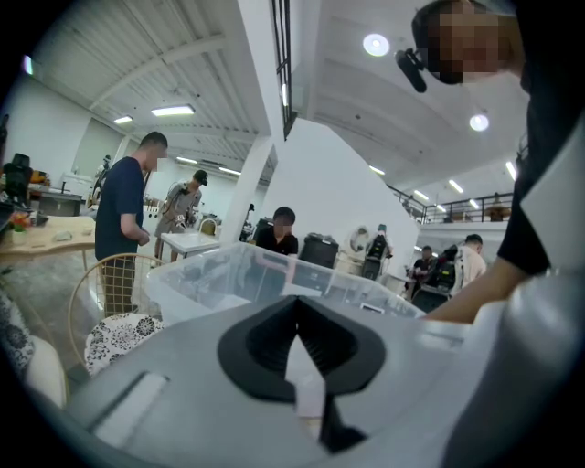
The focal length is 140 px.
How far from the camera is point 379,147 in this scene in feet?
17.126

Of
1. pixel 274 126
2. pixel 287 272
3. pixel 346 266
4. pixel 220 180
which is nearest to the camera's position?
pixel 287 272

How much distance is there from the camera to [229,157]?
4.071m

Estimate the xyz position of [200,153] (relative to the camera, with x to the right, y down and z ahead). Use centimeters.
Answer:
(-326.1, -264.5, 395.2)

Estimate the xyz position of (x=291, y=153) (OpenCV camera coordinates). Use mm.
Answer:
(-56, -1665, 2828)

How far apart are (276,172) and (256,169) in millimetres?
889

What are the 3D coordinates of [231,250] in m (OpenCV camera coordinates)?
(-0.200, 0.073, 0.421)

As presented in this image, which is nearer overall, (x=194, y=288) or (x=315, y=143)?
(x=194, y=288)

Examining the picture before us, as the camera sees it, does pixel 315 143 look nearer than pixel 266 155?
No

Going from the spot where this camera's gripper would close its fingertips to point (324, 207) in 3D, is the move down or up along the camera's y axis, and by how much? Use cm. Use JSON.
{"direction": "up", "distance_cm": 48.1}

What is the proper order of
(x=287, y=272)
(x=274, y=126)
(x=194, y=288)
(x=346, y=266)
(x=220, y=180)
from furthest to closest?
1. (x=220, y=180)
2. (x=346, y=266)
3. (x=274, y=126)
4. (x=287, y=272)
5. (x=194, y=288)

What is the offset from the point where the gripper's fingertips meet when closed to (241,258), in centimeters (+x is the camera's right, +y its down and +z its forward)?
(-21.4, 6.5, 41.2)

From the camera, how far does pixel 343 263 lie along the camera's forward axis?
2.595 m

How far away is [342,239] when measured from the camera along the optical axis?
284.3 cm

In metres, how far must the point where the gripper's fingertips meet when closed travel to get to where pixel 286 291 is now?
0.468

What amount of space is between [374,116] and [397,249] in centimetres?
481.7

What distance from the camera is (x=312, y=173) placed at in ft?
9.272

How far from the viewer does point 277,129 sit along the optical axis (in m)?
2.082

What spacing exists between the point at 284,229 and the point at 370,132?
6343 millimetres

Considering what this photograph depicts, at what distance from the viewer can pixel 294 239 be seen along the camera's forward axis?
4.335 feet

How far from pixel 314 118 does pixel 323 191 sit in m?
4.711

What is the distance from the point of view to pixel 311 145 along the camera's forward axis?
9.354ft

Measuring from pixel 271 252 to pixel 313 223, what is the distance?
2.322 metres

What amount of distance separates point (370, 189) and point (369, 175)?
367 mm

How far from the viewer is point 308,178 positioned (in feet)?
9.249

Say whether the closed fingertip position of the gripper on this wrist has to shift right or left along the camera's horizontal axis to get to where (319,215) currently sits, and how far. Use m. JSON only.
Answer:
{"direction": "right", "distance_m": 0.525}

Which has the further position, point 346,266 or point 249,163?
point 346,266
